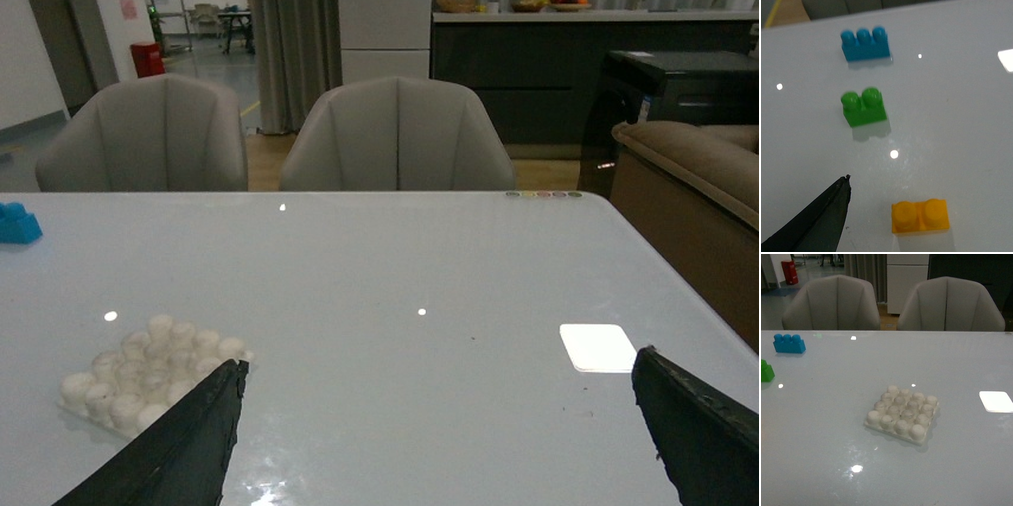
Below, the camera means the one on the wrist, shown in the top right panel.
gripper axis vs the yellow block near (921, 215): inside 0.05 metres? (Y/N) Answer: N
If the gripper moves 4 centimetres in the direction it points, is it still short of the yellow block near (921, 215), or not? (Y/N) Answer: Y
